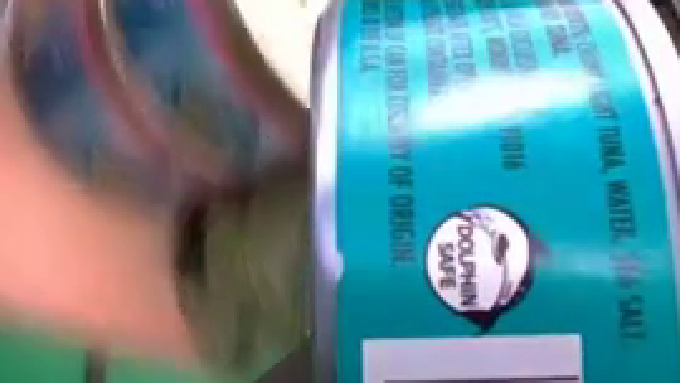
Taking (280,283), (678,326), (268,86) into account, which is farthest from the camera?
(280,283)

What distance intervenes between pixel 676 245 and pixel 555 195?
0.035 ft

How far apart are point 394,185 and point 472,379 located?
0.057 ft

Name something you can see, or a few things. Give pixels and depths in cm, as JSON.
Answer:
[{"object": "teal-labelled tin", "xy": [515, 250], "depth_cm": 6.6}]

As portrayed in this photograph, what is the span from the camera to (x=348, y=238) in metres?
0.068

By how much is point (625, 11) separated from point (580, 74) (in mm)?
11

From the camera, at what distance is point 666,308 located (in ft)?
0.209

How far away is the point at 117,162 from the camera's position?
26.4 cm

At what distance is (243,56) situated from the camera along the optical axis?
230 mm

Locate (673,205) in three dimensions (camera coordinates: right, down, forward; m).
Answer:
(0.028, 0.001, 0.067)

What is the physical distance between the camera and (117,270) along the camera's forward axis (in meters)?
0.261

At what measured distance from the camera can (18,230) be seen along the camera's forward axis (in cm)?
23.7

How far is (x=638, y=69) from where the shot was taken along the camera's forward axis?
0.243 feet

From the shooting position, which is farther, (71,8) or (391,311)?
(71,8)

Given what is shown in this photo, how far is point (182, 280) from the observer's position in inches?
11.13

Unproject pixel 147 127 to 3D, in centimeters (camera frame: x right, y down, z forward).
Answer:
(-5.8, -1.9, 25.2)

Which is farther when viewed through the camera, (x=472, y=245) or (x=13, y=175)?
(x=13, y=175)

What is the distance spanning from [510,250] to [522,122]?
12mm
